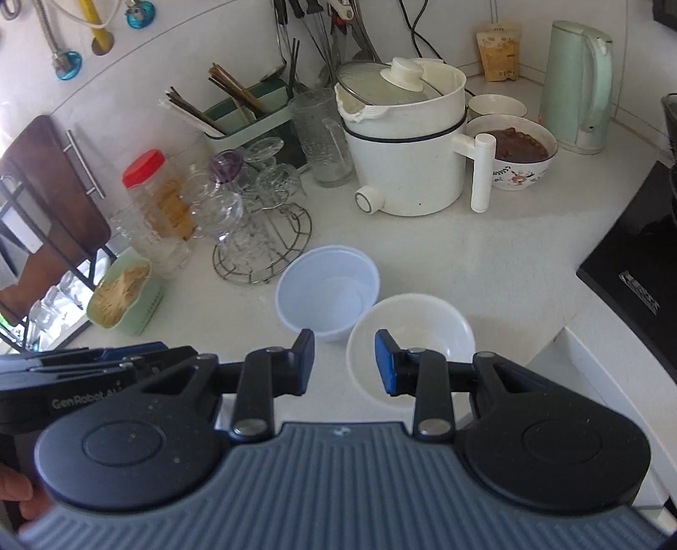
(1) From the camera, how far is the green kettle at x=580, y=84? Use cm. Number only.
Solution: 37.0
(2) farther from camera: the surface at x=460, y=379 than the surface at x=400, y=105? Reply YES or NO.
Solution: NO.
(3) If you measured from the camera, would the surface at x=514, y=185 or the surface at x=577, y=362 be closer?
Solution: surface at x=577, y=362
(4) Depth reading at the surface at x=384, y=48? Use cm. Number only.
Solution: 58.0
